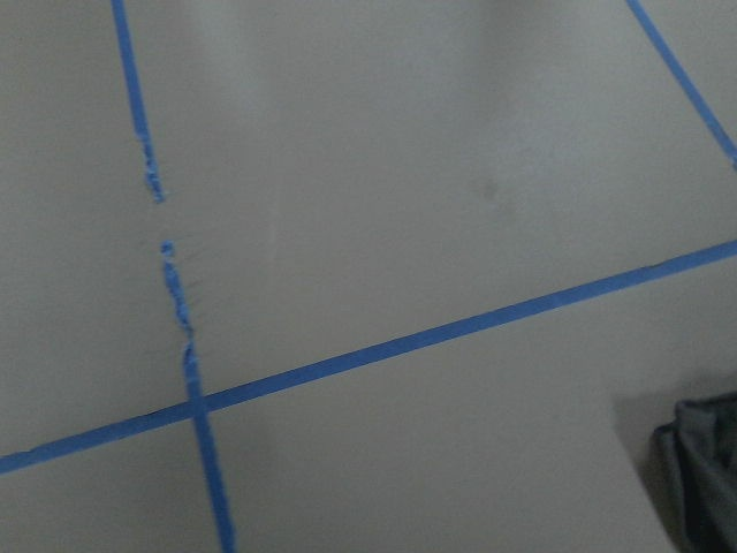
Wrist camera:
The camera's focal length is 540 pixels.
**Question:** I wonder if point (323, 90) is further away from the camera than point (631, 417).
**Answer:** yes

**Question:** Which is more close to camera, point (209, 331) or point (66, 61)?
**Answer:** point (209, 331)

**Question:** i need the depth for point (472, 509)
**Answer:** ~11.7 in

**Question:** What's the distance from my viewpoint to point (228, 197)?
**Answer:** ~14.4 in

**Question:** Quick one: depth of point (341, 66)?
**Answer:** ~15.9 in

